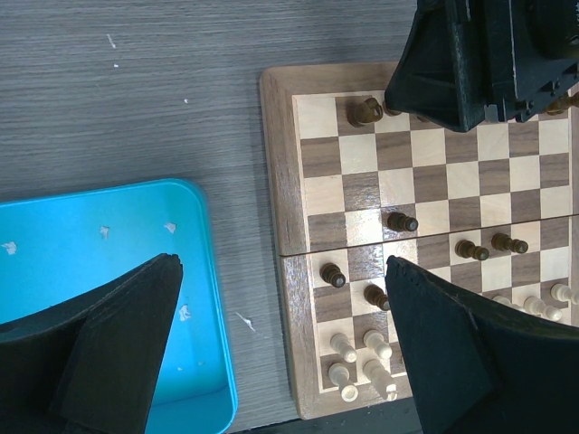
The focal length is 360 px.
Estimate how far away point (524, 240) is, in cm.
29.6
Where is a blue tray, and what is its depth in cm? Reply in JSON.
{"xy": [79, 240], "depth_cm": 27.0}
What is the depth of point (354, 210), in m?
0.283
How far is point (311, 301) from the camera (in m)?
0.285
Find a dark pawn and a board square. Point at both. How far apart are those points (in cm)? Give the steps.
Dark pawn: at (330, 273), depth ≈ 27.7 cm
Board square: at (393, 145), depth ≈ 28.4 cm
Offset across the image ≈ 11.4 cm
Depth offset = 28.4 - 27.7 = 0.7 cm
Total distance = √(offset across the image² + depth offset²) = √(11.4² + 0.7²) = 11.4 cm
